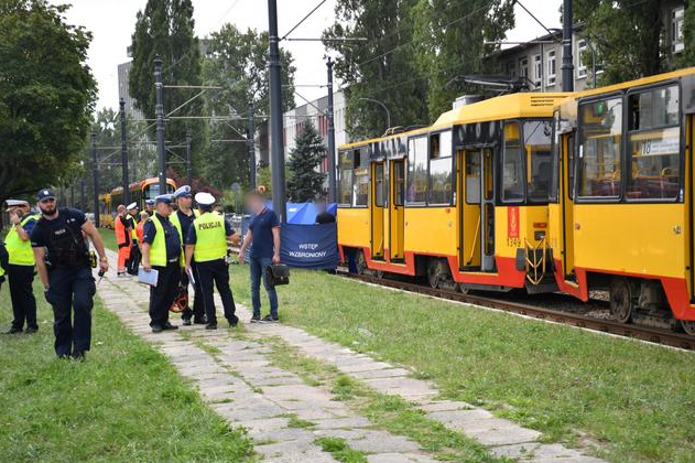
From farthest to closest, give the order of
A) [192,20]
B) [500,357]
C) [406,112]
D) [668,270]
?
[192,20]
[406,112]
[668,270]
[500,357]

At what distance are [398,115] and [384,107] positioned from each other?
256cm

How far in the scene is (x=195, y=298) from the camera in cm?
1544

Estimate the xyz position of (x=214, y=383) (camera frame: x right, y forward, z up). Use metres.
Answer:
(-1.10, 9.66, -1.25)

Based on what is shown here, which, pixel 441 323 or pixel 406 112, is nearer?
pixel 441 323

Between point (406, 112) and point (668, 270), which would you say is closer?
point (668, 270)

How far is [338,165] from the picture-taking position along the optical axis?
90.9 feet

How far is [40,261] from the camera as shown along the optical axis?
11512 mm

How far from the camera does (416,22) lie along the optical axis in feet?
187

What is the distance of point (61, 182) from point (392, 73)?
752 inches

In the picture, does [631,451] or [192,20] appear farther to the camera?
[192,20]

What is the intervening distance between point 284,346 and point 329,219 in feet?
53.7

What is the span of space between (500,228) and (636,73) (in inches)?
801

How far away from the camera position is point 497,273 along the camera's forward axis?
61.4ft

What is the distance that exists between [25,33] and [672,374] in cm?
4835

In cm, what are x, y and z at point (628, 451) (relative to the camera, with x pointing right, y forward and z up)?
(159, 657, -124)

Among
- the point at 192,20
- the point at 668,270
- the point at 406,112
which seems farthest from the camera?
the point at 192,20

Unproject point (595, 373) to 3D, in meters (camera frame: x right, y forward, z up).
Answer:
(2.03, 9.52, -1.16)

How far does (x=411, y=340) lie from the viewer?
40.2 ft

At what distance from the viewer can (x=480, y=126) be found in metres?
18.9

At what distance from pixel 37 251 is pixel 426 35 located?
45.5m

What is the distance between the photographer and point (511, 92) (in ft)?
70.5

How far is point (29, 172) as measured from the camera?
59997mm
